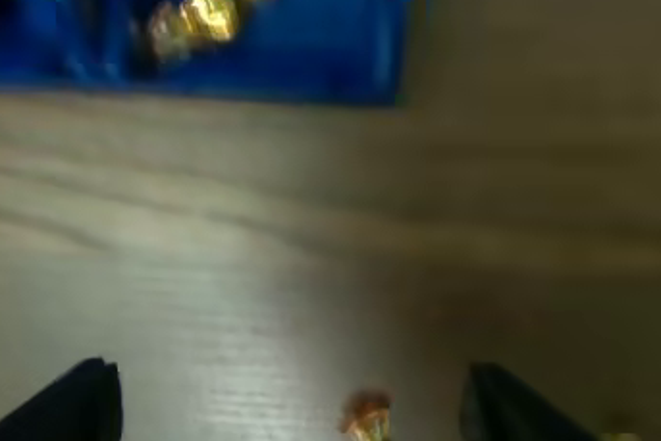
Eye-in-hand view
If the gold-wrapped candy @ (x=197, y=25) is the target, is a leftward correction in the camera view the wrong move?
no

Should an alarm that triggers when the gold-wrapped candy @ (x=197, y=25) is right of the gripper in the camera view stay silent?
yes

